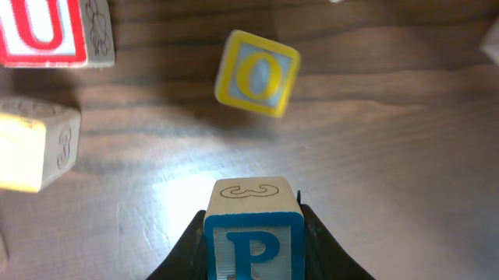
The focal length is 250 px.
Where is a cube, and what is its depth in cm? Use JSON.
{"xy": [253, 217], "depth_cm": 7.4}
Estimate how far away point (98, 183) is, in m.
0.139
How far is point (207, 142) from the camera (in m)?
0.141
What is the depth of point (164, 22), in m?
0.121
